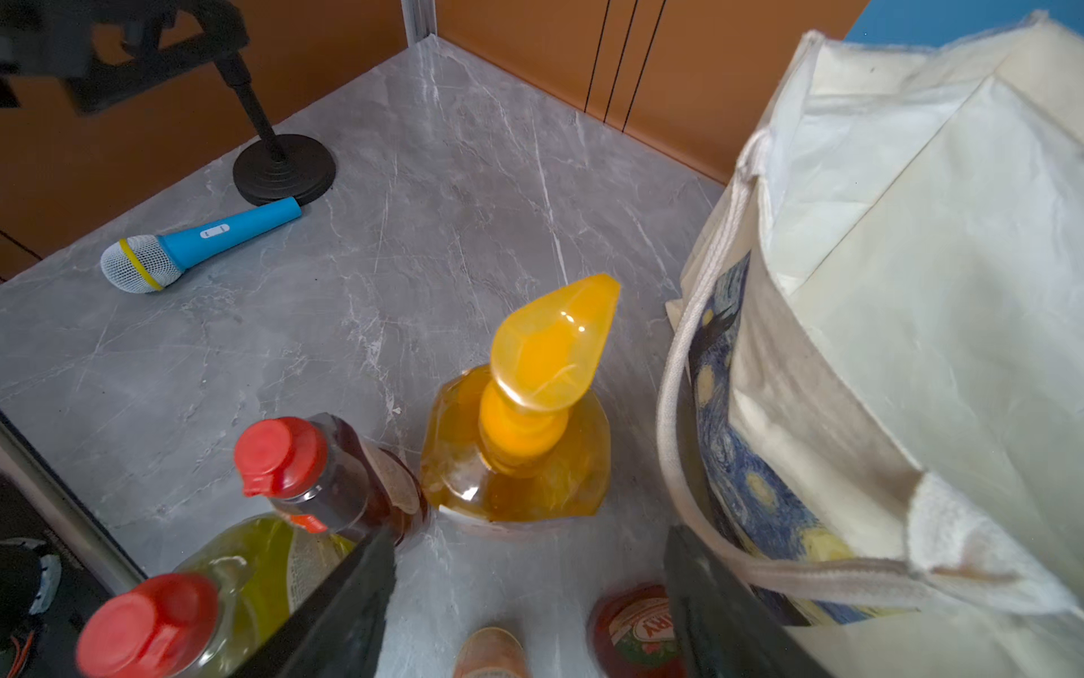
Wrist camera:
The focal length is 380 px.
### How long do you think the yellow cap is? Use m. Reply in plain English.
0.062 meters or so.

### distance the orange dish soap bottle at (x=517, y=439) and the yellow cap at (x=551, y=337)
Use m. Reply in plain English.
Straight line: 0.044 meters.

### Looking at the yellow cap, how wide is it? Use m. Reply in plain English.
It measures about 0.031 meters.

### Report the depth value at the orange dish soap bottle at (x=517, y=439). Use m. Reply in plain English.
Roughly 0.138 meters from the viewpoint.

